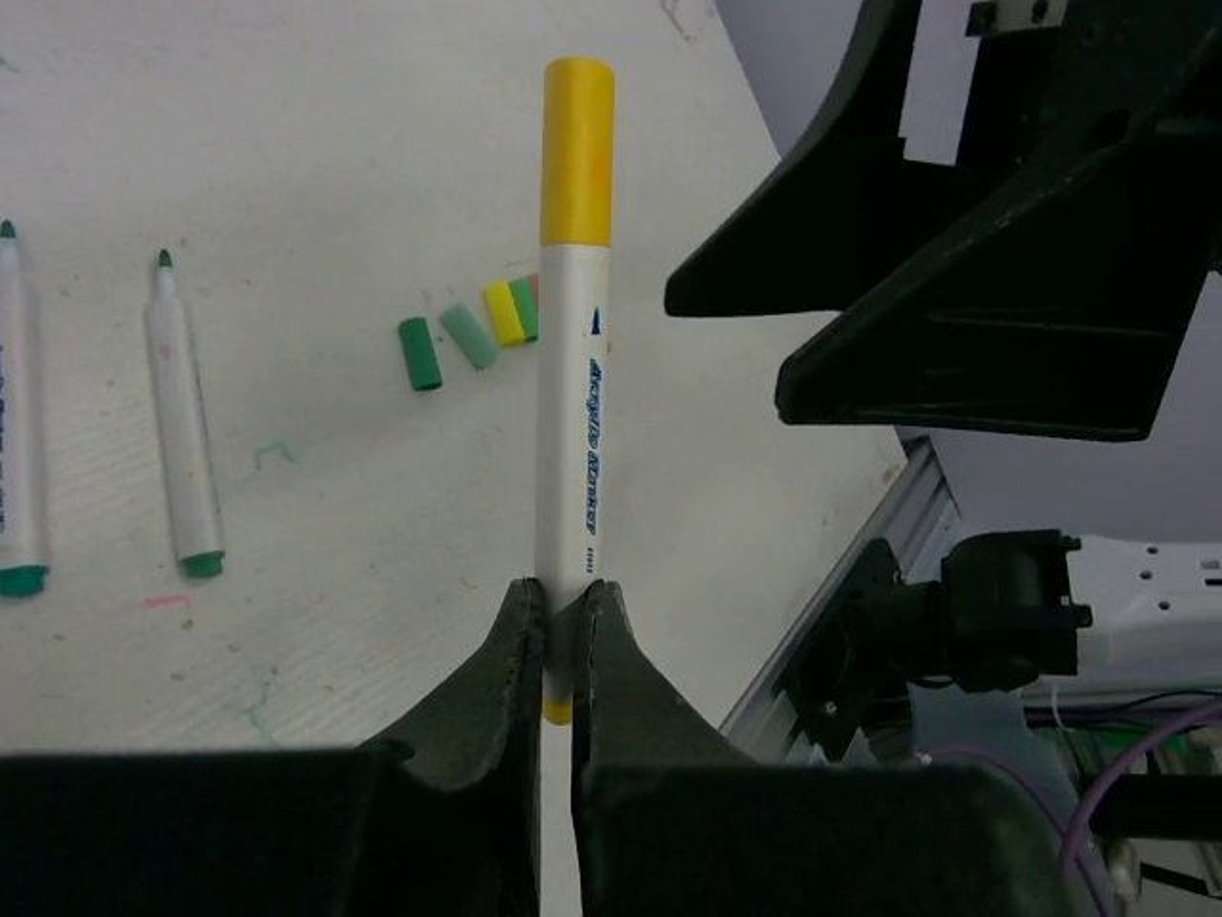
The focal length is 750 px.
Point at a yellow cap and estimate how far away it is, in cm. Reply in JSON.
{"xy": [579, 85], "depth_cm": 12.4}
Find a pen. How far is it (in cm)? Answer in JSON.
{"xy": [23, 449], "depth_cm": 20.9}
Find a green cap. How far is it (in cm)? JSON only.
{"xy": [20, 581], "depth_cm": 20.0}
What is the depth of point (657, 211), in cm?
50.0
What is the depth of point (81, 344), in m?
0.232
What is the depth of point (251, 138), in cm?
29.3
